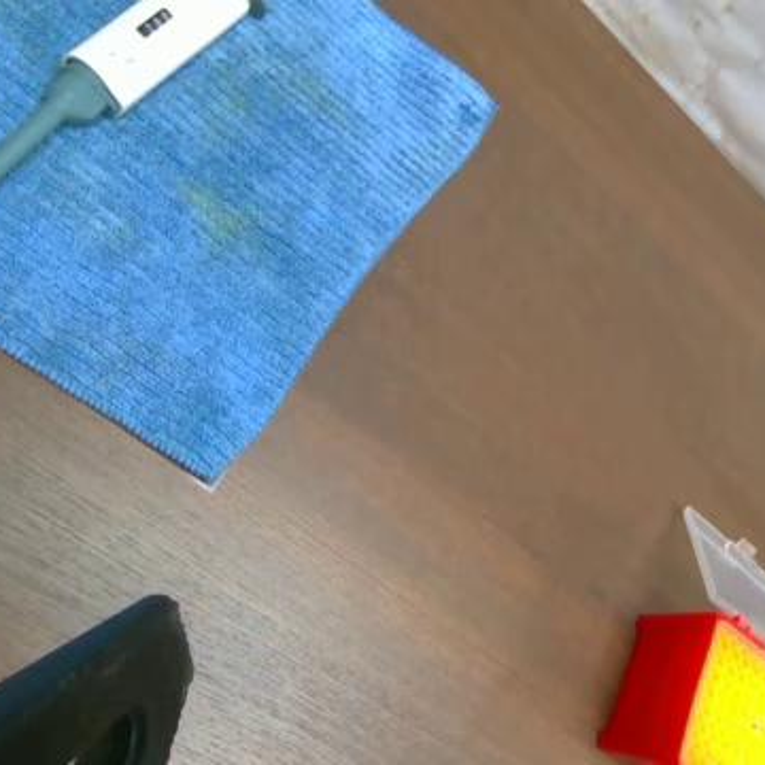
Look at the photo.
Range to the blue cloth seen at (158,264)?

About 0.32 meters.

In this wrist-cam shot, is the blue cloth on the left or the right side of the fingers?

Left.

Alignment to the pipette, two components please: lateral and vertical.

Left by 0.18 meters, up by 0.07 meters.

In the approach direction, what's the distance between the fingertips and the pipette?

About 0.27 meters.

